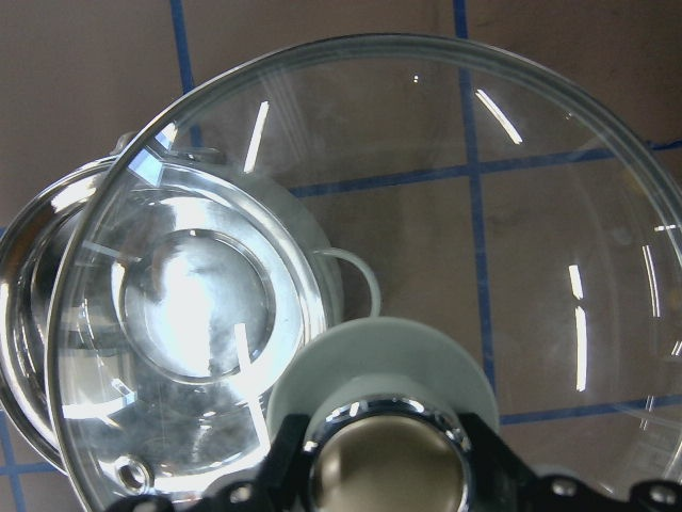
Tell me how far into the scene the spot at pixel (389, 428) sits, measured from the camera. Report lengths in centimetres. 12.3 centimetres
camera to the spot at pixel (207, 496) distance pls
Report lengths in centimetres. 11.1 centimetres
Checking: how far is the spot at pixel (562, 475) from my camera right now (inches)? 4.5 inches
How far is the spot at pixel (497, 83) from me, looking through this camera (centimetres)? 16.9 centimetres
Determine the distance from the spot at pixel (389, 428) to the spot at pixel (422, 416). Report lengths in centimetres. 0.9 centimetres
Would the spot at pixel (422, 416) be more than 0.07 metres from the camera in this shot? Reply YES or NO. YES
